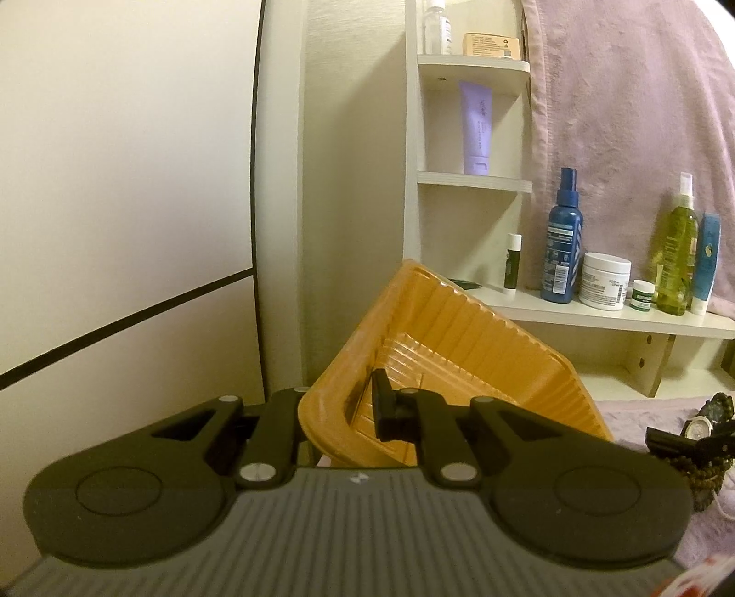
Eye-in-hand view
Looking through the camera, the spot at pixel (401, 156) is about 42.8 cm away.
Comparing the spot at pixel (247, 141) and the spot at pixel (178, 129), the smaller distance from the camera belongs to the spot at pixel (178, 129).
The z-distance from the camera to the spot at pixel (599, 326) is 30.5 cm.
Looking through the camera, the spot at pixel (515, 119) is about 35.7 cm away.
